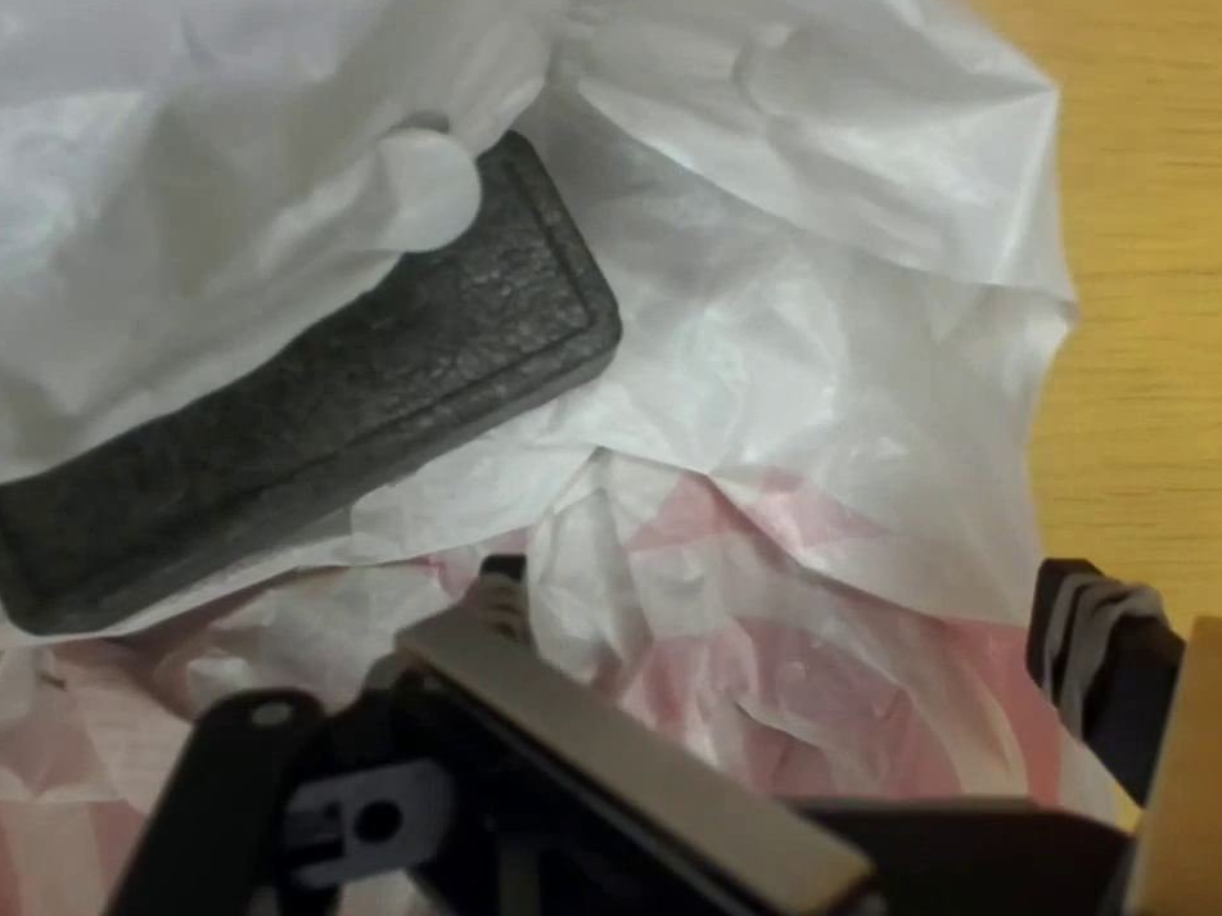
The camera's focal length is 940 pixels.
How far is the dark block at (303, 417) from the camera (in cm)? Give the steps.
Physical size ≈ 12.7 cm
Edges: (8, 612), (578, 237)
Size in pixels = sqrt((578 - 8)^2 + (612 - 237)^2) = 682 px
Distance = focal length * physical size / size in pixels = 940 * 12.7 / 682 = 17.5 cm
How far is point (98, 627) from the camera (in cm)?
18.4
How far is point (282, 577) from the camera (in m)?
0.22
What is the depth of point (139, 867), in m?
0.08
